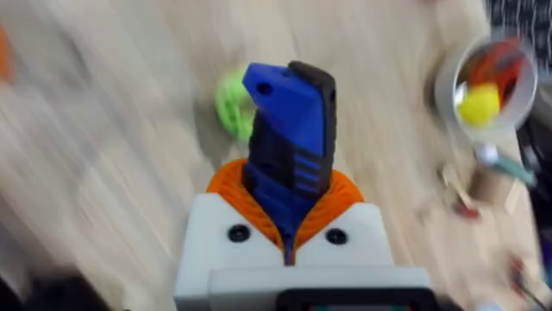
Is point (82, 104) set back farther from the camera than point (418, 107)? no
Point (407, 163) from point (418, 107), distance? The actual distance between point (407, 163) and point (418, 107) is close to 9.1cm.
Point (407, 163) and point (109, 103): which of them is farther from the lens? Out of point (407, 163) and point (109, 103), the one further from the camera is point (407, 163).
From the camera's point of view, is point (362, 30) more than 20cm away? yes
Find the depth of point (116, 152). The z-distance from the camera to point (116, 152) is 37.8cm.
